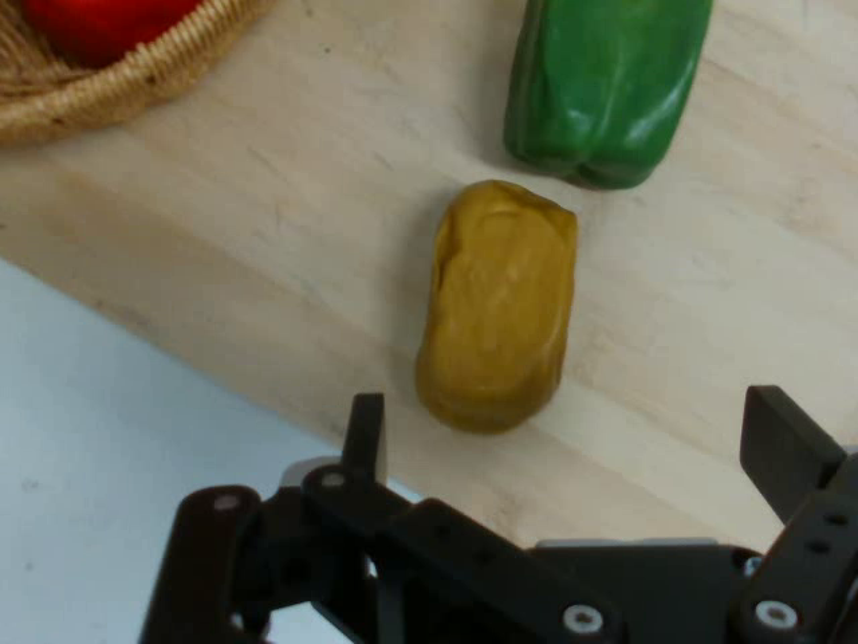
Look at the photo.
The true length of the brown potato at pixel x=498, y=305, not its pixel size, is 9.1 cm.
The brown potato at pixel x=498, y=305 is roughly 4.9 cm across.
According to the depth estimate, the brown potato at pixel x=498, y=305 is 27.7 cm from the camera.
